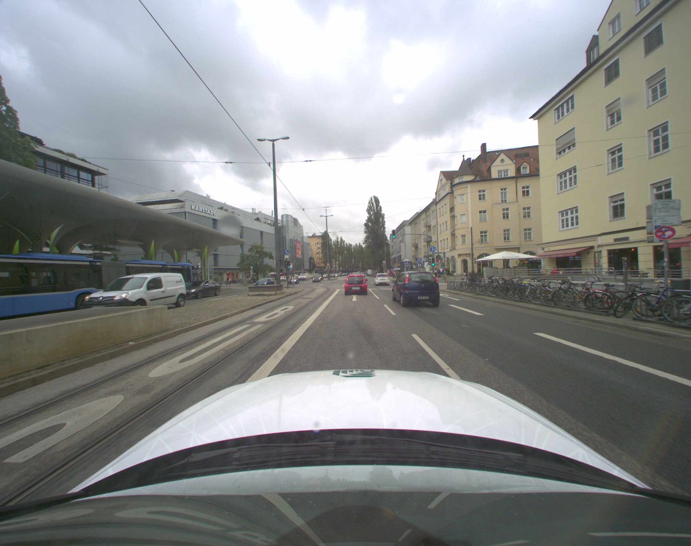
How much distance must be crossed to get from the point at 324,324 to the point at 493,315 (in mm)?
5938

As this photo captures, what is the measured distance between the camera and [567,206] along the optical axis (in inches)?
968

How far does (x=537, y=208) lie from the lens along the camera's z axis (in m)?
45.5

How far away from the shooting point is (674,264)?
16381mm

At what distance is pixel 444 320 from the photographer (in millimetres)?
8152

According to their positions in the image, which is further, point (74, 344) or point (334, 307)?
point (334, 307)

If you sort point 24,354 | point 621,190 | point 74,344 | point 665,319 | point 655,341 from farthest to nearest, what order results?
point 621,190 → point 665,319 → point 655,341 → point 74,344 → point 24,354

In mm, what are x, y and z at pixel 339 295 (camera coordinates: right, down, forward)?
(-745, 1653, 17964)

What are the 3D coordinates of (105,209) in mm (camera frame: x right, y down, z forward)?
(-15801, -3916, 16665)

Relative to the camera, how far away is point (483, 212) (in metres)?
51.0

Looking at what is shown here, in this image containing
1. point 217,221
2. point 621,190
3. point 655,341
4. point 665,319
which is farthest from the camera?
point 217,221

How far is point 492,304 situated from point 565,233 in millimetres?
19974

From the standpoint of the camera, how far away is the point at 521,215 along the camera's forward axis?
46.1m

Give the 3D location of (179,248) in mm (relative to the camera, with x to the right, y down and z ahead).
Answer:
(-23259, -3143, 35100)

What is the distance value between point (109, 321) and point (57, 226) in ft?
64.0

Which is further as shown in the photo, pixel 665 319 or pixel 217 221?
pixel 217 221

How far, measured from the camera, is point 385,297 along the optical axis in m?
15.7

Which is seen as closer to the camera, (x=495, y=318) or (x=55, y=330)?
(x=55, y=330)

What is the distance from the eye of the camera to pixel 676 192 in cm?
1630

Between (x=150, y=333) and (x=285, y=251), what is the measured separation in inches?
903

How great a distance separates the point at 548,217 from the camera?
27077 millimetres

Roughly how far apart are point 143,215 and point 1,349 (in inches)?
729

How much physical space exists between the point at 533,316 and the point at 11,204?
1070 inches
